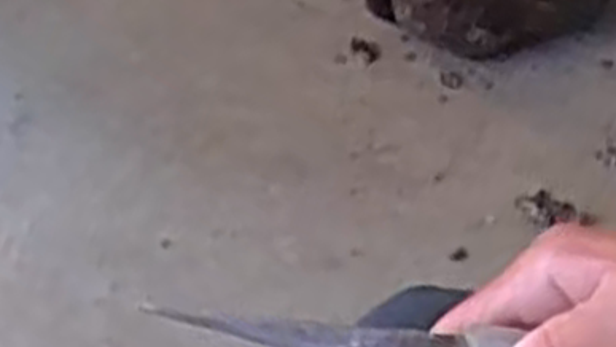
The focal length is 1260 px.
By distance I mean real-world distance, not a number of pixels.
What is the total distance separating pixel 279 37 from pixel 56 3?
0.23m

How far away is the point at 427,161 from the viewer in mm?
1086

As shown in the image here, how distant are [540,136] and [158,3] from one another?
16.01 inches

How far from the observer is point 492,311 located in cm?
39.7

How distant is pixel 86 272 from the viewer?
1.04 metres

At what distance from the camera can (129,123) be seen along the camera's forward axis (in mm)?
1153

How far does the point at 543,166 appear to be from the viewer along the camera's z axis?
1089 millimetres

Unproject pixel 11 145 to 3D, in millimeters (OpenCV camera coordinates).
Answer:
(-255, -25, 1136)

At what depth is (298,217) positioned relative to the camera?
3.514 ft

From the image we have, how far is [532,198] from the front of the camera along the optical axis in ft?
3.45

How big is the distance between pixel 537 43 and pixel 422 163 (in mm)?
181

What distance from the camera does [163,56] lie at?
121.0 cm

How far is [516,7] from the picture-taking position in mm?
1145

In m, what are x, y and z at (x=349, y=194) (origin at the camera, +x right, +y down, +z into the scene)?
(0.036, 0.018, 1.073)

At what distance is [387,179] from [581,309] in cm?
71.8

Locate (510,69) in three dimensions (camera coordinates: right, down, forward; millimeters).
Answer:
(187, -96, 1153)
